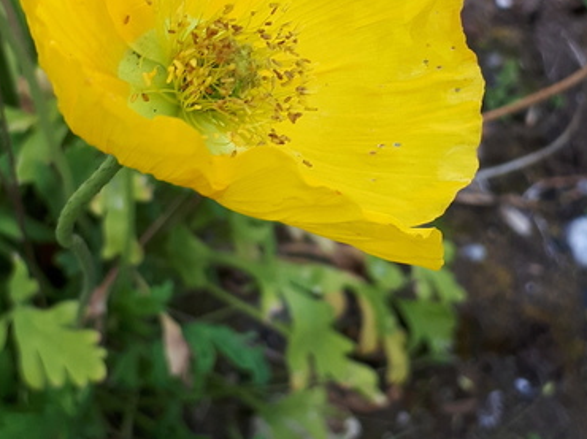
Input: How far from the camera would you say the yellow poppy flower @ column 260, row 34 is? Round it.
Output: Approx. 17cm
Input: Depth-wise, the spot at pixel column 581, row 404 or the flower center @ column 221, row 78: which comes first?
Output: The flower center @ column 221, row 78
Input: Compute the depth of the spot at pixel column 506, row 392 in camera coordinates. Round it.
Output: Approx. 27cm
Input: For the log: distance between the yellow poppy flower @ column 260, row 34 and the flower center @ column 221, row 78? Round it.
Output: Approx. 1cm
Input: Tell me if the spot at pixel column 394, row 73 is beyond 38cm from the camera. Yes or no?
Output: No
